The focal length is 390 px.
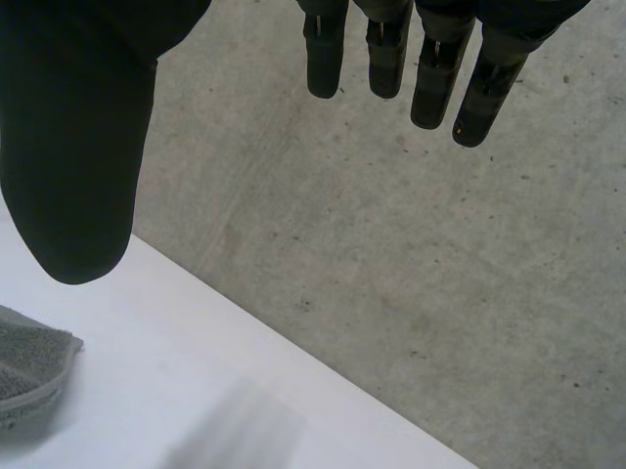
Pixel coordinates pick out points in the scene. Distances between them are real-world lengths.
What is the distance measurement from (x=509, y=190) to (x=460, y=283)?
16.8cm

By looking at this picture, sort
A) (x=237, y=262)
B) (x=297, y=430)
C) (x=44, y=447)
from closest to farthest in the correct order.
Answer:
1. (x=44, y=447)
2. (x=297, y=430)
3. (x=237, y=262)

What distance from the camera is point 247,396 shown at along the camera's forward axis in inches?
20.88

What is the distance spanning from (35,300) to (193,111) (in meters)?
0.405

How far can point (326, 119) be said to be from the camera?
2.158ft

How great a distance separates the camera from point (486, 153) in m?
0.605

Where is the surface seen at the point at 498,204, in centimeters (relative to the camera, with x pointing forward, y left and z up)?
(60.8, -29.9, 4.2)

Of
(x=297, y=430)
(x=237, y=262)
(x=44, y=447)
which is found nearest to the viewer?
(x=44, y=447)

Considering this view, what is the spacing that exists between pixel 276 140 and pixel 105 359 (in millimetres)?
428

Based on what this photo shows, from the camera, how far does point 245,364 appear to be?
584 mm

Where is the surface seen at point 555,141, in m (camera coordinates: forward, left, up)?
(0.580, -0.373, 0.137)

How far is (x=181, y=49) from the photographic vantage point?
0.704 meters

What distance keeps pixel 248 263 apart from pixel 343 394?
28.1 centimetres

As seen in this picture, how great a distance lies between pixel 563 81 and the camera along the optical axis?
569mm

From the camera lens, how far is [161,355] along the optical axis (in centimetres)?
51.7

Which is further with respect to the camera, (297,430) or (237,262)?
(237,262)

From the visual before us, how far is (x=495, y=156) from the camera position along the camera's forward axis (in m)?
0.602

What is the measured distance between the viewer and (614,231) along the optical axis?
0.574 m

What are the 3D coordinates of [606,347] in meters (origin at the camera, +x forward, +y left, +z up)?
(0.592, -0.461, -0.180)

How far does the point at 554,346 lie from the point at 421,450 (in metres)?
0.271

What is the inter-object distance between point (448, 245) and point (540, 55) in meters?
0.316

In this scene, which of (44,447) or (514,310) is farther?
(514,310)
